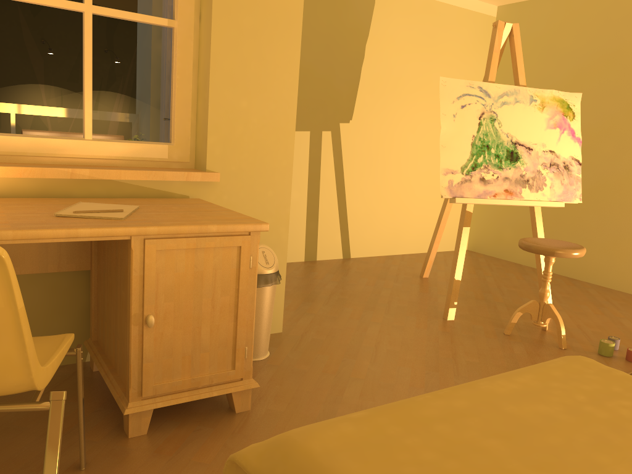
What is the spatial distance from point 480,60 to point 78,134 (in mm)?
4134

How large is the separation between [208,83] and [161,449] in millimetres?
1531

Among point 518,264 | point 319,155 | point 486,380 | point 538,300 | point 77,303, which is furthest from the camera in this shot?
point 518,264

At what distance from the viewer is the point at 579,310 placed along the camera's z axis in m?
3.76

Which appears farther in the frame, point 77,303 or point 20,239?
point 77,303

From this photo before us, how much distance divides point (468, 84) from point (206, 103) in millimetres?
1674

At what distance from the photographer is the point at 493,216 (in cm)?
540

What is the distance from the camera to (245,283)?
6.37 feet

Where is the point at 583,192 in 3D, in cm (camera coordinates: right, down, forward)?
(225, -38, 461)

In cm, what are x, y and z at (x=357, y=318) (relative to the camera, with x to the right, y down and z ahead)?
(24, 48, 322)

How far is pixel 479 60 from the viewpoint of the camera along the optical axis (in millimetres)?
5271

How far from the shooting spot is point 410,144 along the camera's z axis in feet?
16.4

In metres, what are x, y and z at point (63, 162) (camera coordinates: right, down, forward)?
(-1.07, -0.31, 2.31)

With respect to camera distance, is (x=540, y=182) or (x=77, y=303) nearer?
(x=77, y=303)

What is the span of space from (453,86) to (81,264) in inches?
90.7

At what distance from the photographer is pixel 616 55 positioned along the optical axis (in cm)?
435

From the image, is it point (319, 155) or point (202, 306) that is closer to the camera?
point (202, 306)

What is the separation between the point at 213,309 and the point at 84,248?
2.27ft

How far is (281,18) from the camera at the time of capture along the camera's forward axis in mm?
2571

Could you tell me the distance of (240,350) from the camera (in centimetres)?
198

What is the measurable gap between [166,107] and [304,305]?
1.48m

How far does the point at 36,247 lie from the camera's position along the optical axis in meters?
2.12

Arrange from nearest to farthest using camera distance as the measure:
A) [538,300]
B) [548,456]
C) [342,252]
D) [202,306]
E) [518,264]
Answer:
[548,456], [202,306], [538,300], [342,252], [518,264]
